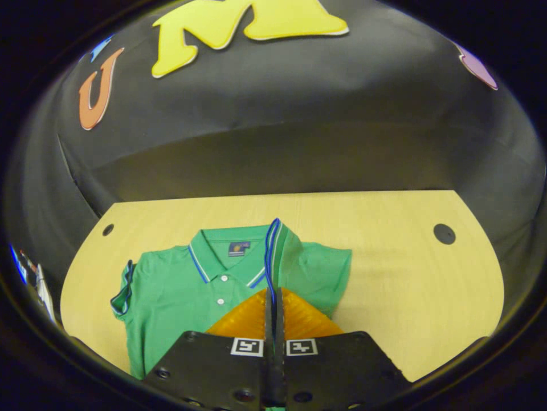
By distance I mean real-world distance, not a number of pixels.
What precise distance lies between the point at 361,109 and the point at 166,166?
0.388 meters

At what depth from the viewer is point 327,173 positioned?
1.068 feet

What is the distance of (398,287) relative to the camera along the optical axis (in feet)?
0.605

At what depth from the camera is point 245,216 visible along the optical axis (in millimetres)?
351

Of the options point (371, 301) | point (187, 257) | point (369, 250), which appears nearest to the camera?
point (371, 301)

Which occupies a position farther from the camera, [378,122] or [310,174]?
[310,174]

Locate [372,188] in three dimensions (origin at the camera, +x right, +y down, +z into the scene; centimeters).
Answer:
(20.7, -4.3, 34.0)

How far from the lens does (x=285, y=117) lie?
0.239 m

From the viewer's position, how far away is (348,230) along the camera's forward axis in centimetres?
28.7

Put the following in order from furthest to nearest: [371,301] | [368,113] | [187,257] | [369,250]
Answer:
[187,257], [369,250], [368,113], [371,301]

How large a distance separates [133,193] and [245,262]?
0.454 m

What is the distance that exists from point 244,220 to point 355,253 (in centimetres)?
20.9

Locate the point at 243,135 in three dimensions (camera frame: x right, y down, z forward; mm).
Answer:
(-49, -129, 271)

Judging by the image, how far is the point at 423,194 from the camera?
0.320 m

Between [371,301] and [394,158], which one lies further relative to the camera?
[394,158]

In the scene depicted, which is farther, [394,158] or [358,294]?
[394,158]

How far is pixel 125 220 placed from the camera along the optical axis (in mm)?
396

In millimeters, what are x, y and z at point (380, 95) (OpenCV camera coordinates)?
(152, -180, 179)

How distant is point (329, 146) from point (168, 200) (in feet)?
1.386

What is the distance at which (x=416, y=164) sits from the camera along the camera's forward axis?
265 mm

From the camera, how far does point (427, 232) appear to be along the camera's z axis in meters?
0.243

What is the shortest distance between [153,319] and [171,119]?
0.374 m

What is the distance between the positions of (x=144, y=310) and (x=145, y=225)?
25.1cm
